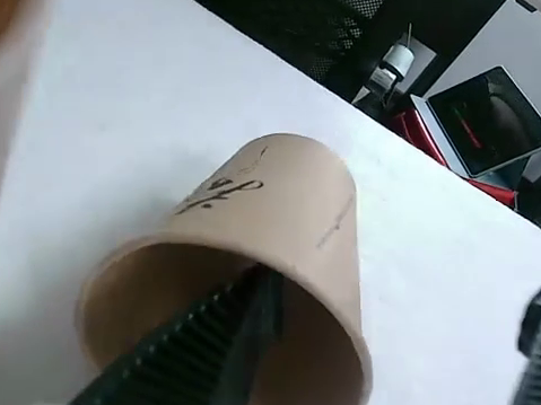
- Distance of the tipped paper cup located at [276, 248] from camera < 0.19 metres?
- yes
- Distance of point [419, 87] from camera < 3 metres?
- yes
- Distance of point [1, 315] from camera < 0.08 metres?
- no
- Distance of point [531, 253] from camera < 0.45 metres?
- yes
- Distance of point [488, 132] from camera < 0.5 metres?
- no
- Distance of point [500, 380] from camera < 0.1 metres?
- no
